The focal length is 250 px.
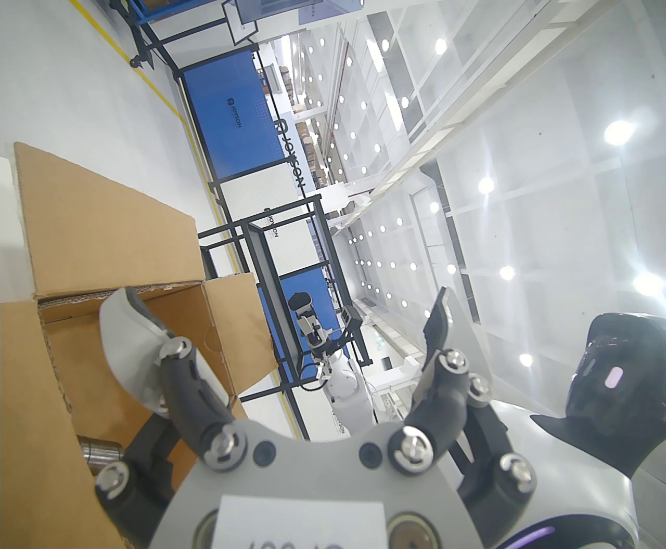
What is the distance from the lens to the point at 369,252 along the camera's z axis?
7.170 metres

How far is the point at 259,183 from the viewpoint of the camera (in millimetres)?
3160

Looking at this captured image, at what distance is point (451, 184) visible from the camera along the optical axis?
5.391 metres

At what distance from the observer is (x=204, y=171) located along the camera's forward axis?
2980 mm

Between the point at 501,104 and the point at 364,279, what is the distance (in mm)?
4818

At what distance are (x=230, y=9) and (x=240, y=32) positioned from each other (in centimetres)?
28.8

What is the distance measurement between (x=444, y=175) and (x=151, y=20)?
5.586 m

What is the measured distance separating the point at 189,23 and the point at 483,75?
169.71 inches

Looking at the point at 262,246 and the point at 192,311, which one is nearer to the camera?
the point at 192,311

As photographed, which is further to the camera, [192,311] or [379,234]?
[379,234]

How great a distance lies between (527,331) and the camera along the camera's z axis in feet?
14.613

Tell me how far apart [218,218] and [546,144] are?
16.980 ft

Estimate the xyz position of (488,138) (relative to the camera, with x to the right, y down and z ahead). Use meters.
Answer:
(3.216, -2.664, 4.503)

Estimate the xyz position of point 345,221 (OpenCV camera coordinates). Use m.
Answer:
(0.746, -1.607, 6.912)

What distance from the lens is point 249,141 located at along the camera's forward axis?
3.054 m

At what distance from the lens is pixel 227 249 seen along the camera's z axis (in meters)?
3.005

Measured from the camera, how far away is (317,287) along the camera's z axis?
3.282 metres

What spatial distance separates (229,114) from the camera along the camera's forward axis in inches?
117.88

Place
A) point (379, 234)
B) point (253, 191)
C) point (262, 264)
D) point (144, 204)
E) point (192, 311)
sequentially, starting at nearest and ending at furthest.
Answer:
1. point (144, 204)
2. point (192, 311)
3. point (262, 264)
4. point (253, 191)
5. point (379, 234)

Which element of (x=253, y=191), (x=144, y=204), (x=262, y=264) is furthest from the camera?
(x=253, y=191)

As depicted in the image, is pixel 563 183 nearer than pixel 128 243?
No

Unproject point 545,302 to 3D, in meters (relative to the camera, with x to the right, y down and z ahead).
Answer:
(3.951, 0.410, 4.135)

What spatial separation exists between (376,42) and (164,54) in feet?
13.141
